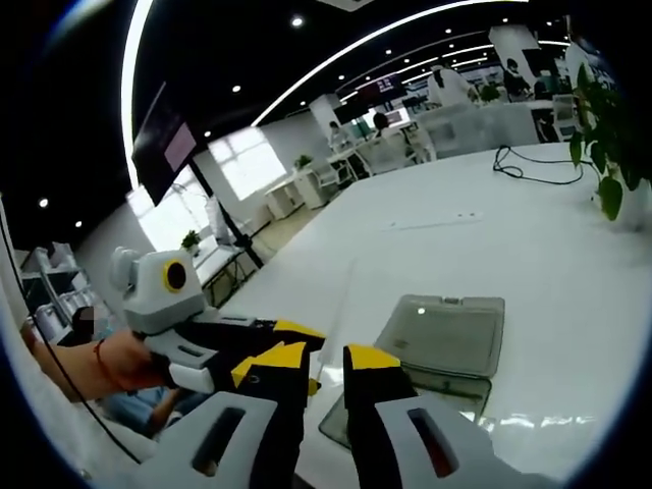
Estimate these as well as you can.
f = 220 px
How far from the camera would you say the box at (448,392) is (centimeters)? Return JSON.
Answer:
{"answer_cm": 18.0}
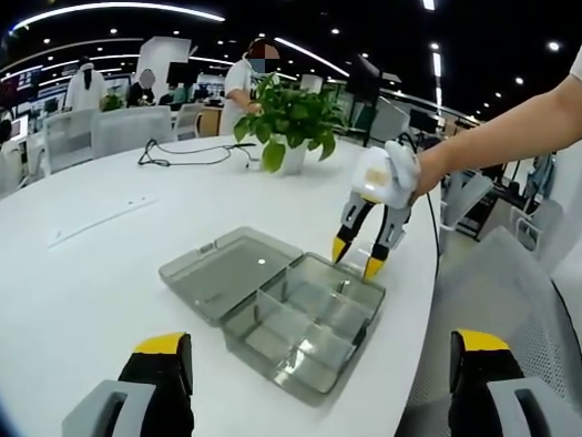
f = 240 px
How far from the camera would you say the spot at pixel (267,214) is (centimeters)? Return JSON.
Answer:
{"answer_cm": 48.0}
